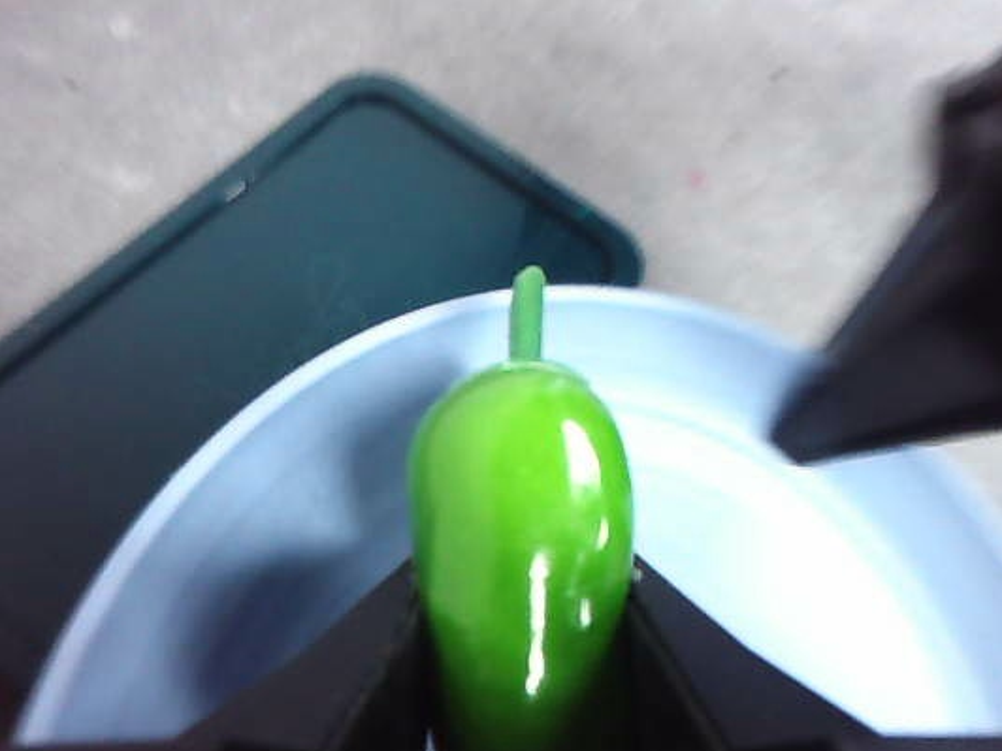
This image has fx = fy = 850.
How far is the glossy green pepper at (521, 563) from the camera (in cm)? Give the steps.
Physical span ≈ 3.0 cm
Opposite edges: (417, 571), (630, 556)
Span in pixels = √((630 − 417)² + (571 − 556)²) = 214 px
Distance from the camera = focal length × physical span / span in pixels = 850 × 3.0 / 214 = 11.9 cm
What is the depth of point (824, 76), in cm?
43.6
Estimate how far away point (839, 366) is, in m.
0.201
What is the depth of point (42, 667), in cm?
26.2
